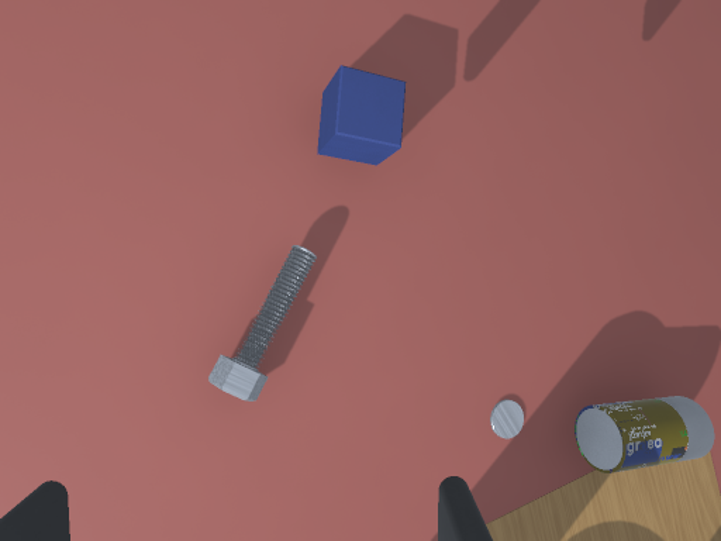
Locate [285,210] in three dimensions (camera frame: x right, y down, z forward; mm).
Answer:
(-34, -27, 223)

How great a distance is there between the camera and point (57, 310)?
0.190m

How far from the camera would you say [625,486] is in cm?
27.7

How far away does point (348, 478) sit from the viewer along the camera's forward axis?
0.224 metres

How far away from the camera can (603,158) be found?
0.950 feet

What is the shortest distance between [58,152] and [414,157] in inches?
6.08

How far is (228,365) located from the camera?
7.66 inches

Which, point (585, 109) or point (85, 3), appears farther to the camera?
point (585, 109)

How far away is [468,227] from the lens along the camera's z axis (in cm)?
25.5

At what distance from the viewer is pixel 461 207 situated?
0.254 metres

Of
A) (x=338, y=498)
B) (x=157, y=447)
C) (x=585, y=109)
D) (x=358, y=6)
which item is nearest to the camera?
(x=157, y=447)

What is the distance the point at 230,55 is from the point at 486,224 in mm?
147

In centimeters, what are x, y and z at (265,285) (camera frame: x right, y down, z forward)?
(-4.2, 0.6, 21.8)

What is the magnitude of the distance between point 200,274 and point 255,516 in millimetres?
105

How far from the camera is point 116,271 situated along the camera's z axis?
0.198 metres

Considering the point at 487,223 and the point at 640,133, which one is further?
the point at 640,133
